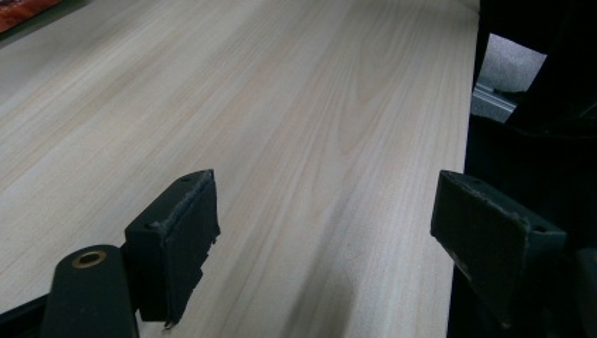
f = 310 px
In camera coordinates, pixel (285, 166) has a depth of 15.4 centimeters.
In camera coordinates, pixel (28, 31) has a depth of 16.8 centimeters.
Of pixel (451, 278) and pixel (558, 204), the one with the larger depth is pixel (558, 204).
In this image, the depth of pixel (255, 130) is roughly 16.2 centimeters.
Pixel (102, 92) lies at roughly 15.7 centimeters from the camera.
